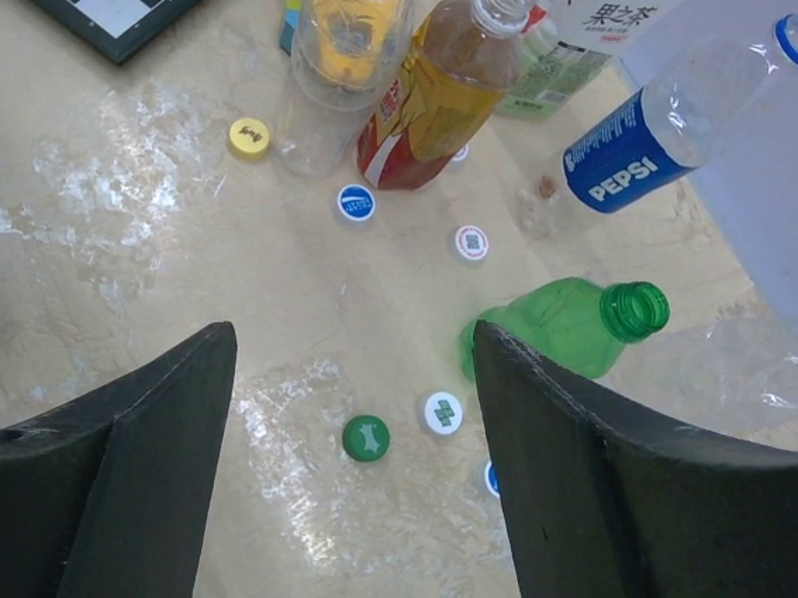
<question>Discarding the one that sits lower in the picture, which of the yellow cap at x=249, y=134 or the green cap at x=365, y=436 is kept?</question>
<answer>The yellow cap</answer>
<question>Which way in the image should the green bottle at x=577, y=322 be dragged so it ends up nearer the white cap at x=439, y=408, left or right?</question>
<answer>Left</answer>
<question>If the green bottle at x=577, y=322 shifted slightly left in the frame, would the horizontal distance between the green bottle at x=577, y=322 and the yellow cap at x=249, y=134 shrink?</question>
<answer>Yes</answer>
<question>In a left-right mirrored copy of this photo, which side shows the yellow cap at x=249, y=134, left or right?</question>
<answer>Right</answer>
